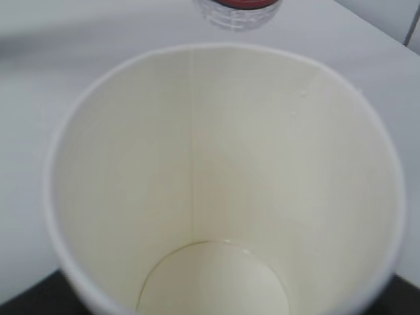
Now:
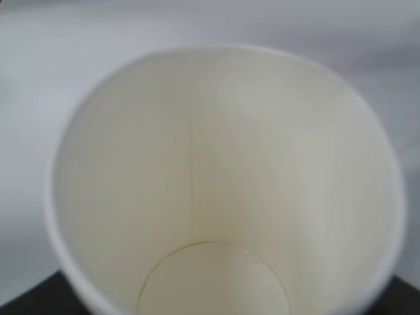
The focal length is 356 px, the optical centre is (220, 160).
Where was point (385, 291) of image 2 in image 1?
on the gripper
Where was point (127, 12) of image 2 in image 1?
out of view
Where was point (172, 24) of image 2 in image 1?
[44, 89]
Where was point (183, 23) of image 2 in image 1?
[55, 88]
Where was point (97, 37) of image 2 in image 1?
out of view
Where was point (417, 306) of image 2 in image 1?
on the gripper
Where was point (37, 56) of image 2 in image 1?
out of view
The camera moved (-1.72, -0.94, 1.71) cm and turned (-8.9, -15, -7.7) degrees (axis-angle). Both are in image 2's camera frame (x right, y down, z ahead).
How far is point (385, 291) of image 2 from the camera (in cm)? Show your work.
Match in image 1: it moves with the camera, so can't triangulate
Depth by eye ~ 7.2 cm
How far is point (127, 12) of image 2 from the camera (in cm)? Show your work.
Match in image 1: out of view, so can't triangulate
Depth by eye ~ 38.9 cm
